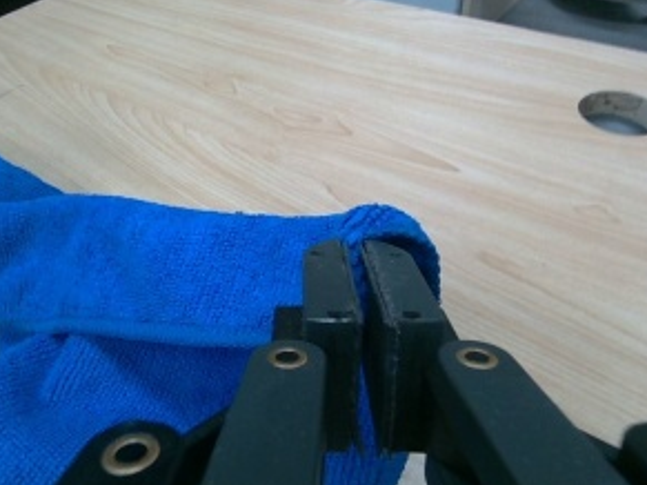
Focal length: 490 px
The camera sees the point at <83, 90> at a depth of 37.0 centimetres.
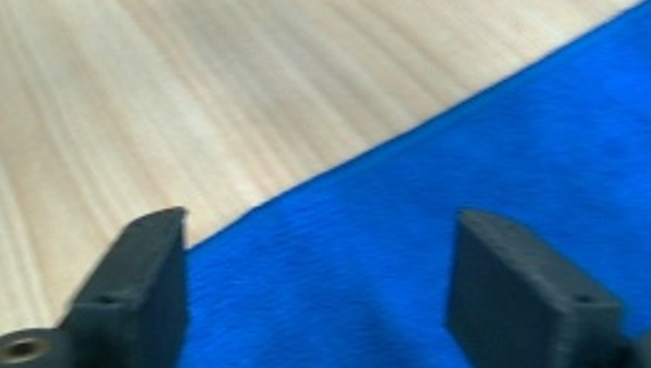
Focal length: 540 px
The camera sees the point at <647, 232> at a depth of 15.3 centimetres.
